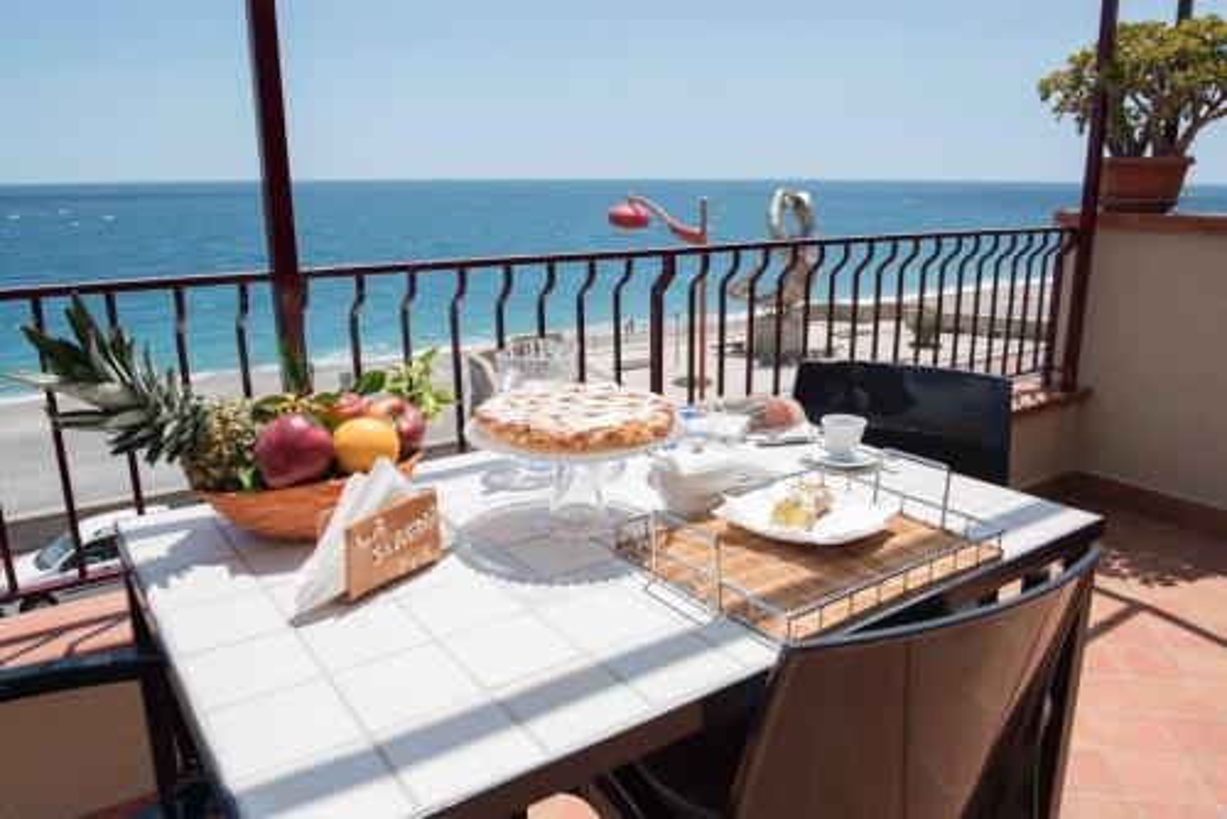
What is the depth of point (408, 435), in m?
1.42
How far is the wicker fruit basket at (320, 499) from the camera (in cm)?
126.4
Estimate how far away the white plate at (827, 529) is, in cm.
128.9
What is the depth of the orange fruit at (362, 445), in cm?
130.9
